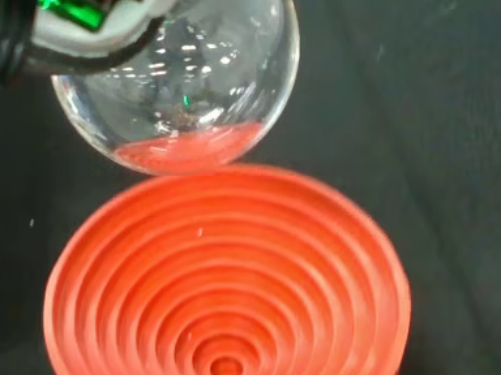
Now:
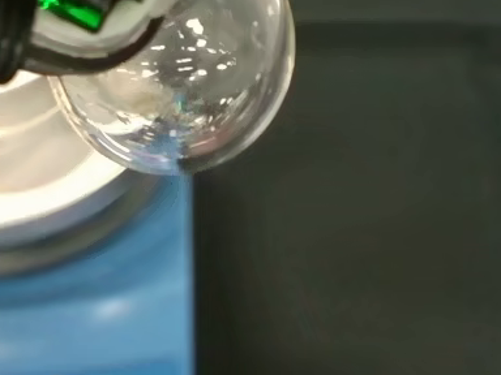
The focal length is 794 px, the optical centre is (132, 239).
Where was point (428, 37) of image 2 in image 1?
out of view
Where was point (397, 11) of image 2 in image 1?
out of view
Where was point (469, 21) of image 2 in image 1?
out of view
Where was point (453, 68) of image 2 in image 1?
out of view
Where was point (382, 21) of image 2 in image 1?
out of view
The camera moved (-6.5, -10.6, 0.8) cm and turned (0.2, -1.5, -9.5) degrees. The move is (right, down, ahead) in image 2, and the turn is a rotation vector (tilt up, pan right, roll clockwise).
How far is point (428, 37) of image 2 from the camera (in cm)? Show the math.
Match in image 1: out of view, so can't triangulate
Estimated depth ≈ 48.5 cm
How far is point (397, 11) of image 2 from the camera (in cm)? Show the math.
Match in image 1: out of view, so can't triangulate
Estimated depth ≈ 50.5 cm
